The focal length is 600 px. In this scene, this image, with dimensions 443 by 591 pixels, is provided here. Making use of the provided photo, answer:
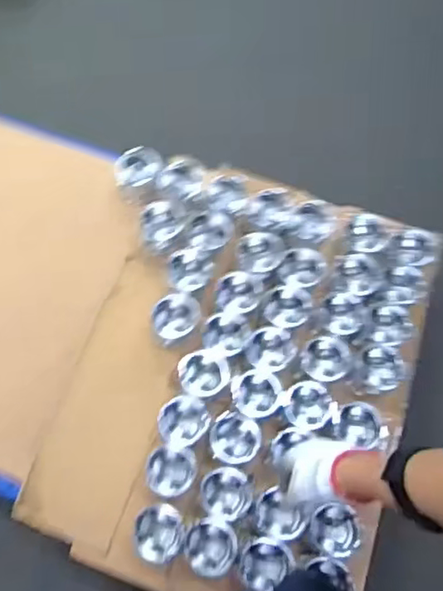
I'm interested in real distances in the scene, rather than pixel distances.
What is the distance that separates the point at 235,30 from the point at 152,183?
96.6 cm

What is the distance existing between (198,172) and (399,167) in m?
0.862

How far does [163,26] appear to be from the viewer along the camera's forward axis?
2094 millimetres

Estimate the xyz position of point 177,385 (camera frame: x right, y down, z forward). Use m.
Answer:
(-0.093, 0.181, 1.220)

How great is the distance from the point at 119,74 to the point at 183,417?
1.436m

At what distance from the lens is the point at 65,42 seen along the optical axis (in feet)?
6.727

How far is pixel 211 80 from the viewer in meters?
2.194

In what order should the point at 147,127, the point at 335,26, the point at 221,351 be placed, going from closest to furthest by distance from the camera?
the point at 221,351, the point at 335,26, the point at 147,127

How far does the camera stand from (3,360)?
5.916ft

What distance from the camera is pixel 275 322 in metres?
1.303

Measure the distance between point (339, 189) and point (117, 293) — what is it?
1.090 m

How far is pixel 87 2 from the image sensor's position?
2034 mm

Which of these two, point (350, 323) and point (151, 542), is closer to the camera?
point (151, 542)

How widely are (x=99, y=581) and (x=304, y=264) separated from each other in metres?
0.843

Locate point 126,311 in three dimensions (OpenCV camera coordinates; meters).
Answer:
(-0.216, 0.034, 1.337)

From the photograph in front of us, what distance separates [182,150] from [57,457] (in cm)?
139.4

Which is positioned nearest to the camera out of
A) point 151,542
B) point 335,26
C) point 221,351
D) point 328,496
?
point 328,496

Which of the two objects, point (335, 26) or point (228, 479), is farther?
point (335, 26)

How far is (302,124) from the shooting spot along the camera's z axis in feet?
7.043

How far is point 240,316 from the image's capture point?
128.5cm

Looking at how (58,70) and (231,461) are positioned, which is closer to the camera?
(231,461)

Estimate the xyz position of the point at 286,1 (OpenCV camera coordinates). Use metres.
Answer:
(0.221, -1.016, 2.045)

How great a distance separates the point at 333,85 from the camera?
80.59 inches
